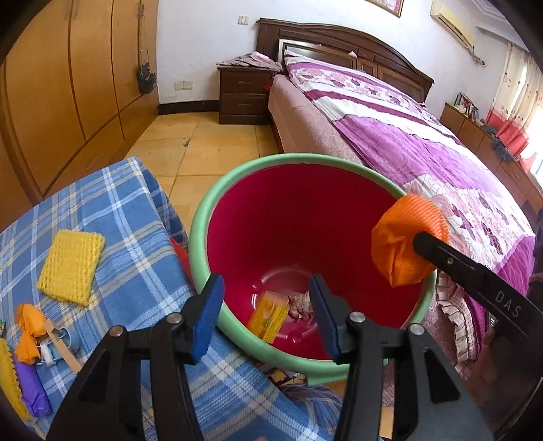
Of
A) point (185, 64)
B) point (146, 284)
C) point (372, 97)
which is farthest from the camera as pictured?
point (185, 64)

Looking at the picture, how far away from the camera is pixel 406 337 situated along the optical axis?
0.199ft

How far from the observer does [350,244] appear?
307mm

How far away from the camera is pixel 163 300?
0.483 ft

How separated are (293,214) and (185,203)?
82.1 centimetres

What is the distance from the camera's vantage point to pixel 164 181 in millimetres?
1075

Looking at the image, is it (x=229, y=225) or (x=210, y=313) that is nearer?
(x=210, y=313)

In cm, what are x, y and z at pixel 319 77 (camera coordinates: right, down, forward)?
(36.7, -106.3, 120.2)

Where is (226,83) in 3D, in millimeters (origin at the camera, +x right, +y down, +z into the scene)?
(-324, -1089, 1317)

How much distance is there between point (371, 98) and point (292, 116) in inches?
31.64

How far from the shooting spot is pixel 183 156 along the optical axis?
1.250 m

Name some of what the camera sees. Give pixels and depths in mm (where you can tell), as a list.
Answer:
- purple wrapper [31, 387]
- nightstand [244, 90]: 1388 mm
- wardrobe [68, 85]
- blue plaid table [136, 210]: 205 mm
- yellow box [268, 317]: 319 mm
- bed [424, 146]: 702 mm

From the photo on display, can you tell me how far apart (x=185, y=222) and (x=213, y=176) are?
354 millimetres

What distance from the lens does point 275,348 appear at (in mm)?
122

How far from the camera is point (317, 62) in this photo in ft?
4.262

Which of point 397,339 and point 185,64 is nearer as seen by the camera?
point 397,339

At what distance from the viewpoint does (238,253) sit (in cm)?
29.7

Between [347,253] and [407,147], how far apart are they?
488mm
